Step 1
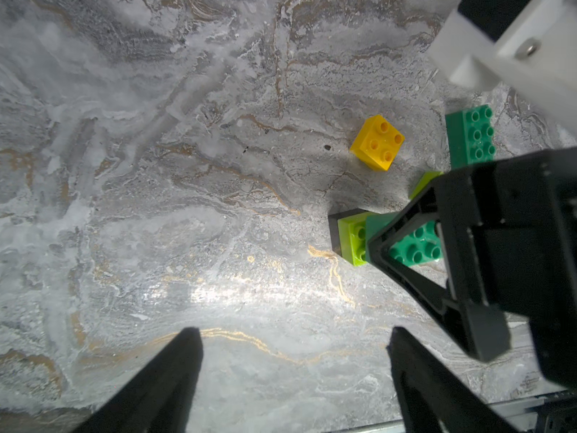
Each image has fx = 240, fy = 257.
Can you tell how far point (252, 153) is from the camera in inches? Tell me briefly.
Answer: Around 7.6 inches.
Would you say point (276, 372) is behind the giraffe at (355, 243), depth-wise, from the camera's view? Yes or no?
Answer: Yes
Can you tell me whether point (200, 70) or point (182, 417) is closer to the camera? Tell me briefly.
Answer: It looks like point (182, 417) is nearer.
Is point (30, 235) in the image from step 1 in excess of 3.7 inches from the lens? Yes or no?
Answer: Yes
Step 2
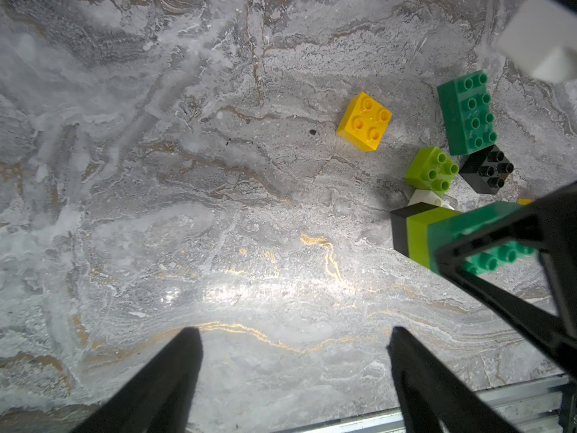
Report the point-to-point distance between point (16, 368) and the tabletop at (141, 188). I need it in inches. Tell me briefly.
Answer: ~5.8 inches
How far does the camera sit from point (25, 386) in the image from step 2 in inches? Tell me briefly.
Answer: Its depth is about 7.3 inches.
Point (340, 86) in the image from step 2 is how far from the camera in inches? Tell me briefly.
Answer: Looks like 7.9 inches.
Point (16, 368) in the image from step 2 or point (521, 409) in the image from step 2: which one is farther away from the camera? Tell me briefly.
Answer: It's point (521, 409) in the image from step 2.
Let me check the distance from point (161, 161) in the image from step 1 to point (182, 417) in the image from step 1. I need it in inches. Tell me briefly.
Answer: Roughly 5.8 inches.
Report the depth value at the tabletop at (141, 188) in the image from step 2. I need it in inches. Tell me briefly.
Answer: It's 7.1 inches away.
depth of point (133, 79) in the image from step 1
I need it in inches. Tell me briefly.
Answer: Around 6.6 inches.
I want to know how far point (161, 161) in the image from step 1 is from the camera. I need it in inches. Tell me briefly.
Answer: Depth: 7.0 inches.
